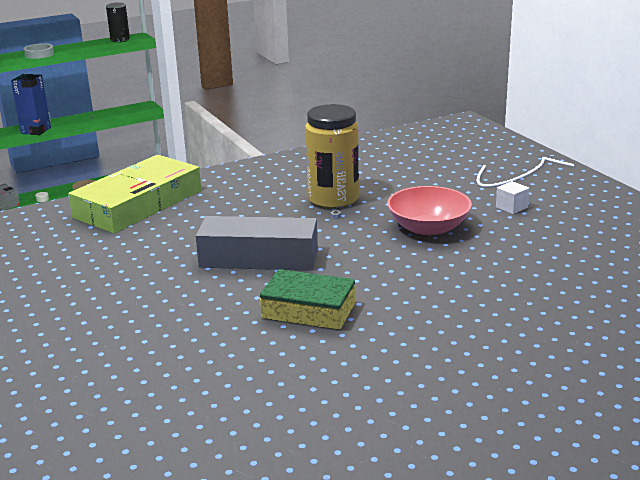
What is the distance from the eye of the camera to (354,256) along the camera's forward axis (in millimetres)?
1204

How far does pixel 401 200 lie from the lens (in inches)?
50.91

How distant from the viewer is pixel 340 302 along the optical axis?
3.404 feet

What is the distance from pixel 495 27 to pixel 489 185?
4.039 m

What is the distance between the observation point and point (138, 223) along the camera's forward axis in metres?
1.310

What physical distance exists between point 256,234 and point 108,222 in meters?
0.241

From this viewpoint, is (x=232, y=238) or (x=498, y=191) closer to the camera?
(x=232, y=238)

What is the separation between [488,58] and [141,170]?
356.2 centimetres

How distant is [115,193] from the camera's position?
130.6 cm

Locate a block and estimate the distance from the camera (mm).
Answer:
(257, 243), 1164 mm

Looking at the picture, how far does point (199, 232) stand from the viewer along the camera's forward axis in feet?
3.857

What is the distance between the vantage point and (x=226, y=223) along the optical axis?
3.926 ft

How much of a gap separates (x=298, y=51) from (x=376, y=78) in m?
0.634

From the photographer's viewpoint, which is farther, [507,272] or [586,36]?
[586,36]

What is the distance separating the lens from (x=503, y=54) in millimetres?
4723

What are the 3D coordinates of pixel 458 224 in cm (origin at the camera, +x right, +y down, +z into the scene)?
(18.4, -2.1, 123.9)

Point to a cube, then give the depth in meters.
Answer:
(512, 197), 1.291 meters

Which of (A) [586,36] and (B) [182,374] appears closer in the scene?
(B) [182,374]

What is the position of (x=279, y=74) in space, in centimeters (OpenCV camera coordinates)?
(-19.6, -80.2, 453.0)
